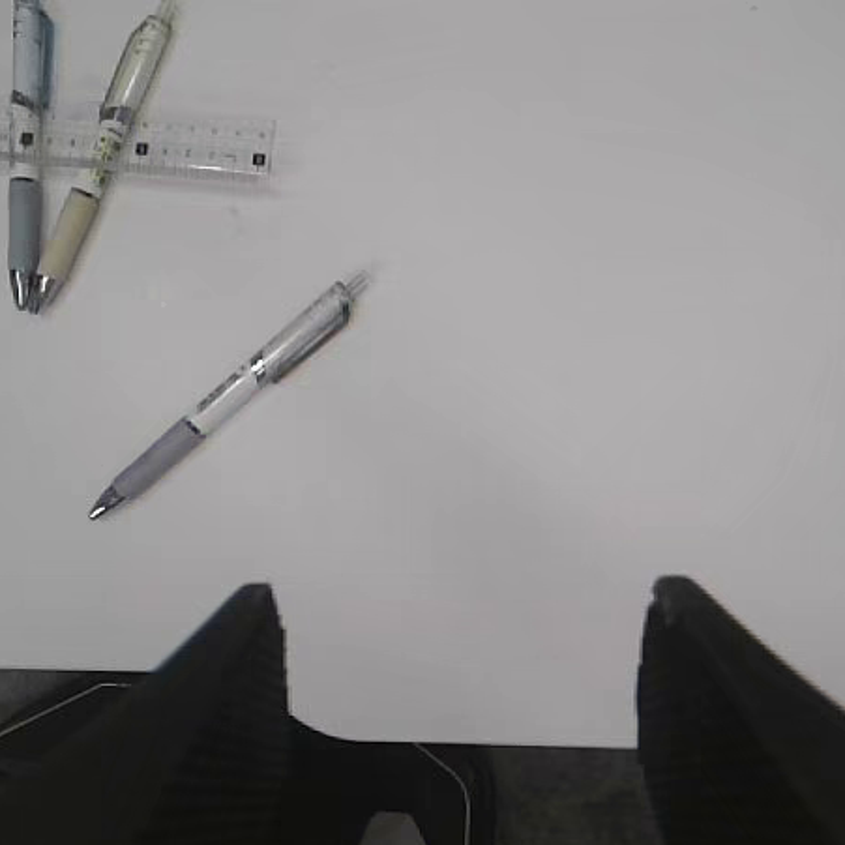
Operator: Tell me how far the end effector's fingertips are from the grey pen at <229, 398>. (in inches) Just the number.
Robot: 10.8
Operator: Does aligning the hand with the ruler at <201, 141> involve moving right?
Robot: no
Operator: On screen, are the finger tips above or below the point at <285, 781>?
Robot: above
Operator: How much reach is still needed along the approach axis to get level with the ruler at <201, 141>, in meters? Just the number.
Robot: 0.307
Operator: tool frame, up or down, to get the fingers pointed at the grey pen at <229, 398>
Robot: down
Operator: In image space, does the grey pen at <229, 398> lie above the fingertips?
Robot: yes
